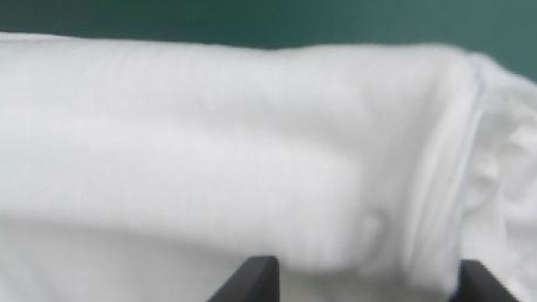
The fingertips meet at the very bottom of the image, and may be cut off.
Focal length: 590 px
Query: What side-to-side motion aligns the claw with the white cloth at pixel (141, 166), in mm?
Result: Left by 61 millimetres
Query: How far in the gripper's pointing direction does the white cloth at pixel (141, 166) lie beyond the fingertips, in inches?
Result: 1.8 inches
